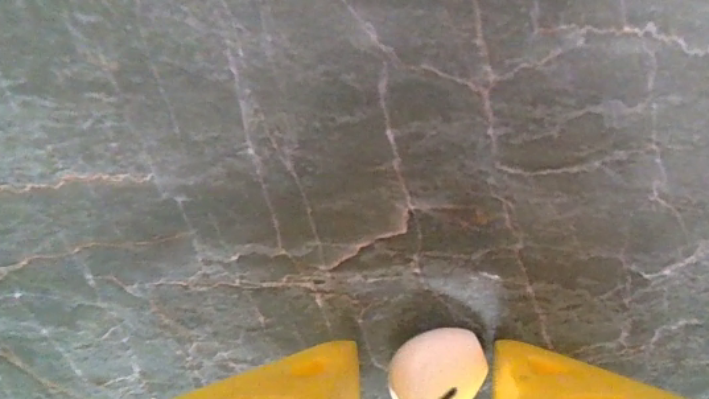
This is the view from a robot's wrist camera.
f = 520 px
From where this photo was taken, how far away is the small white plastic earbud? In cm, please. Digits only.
8.7
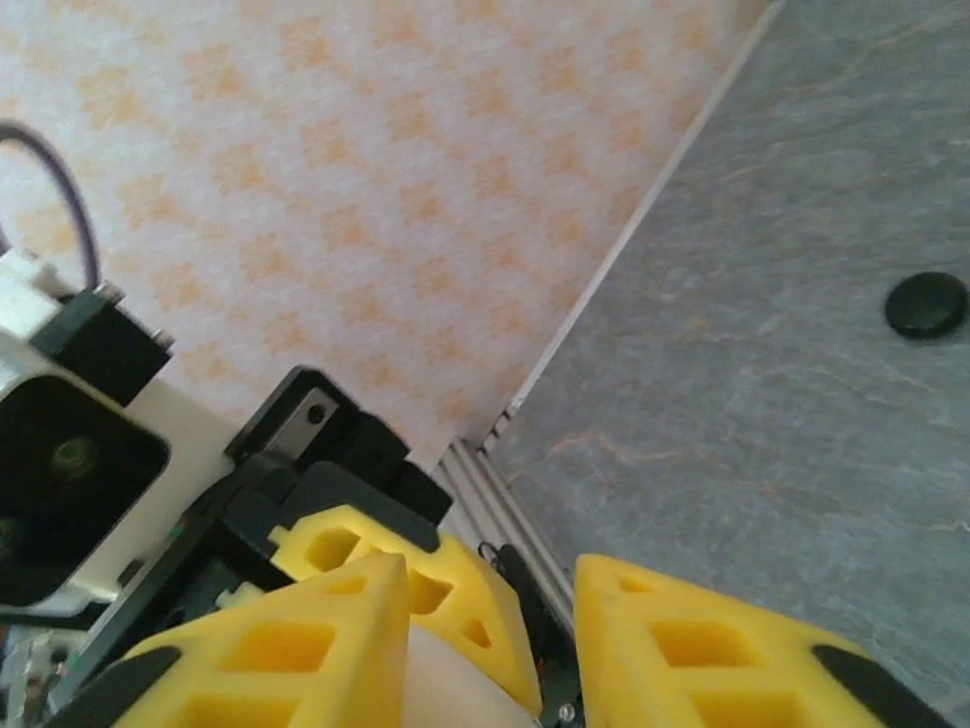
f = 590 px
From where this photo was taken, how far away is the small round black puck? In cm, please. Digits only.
40.4
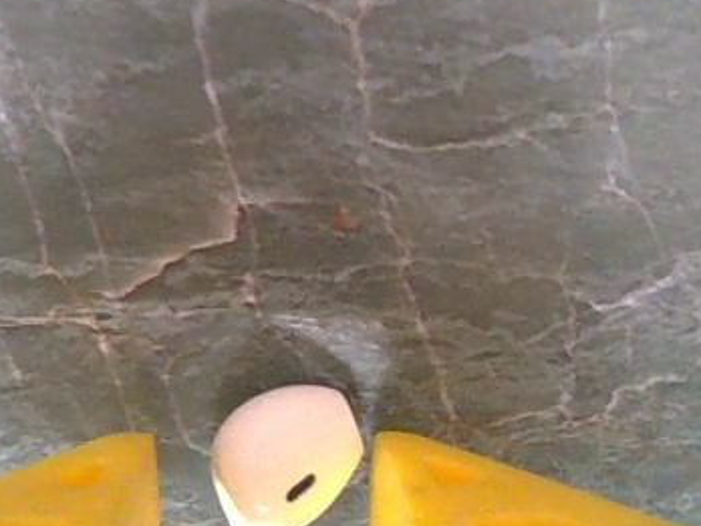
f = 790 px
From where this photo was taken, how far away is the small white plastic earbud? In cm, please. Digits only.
8.7
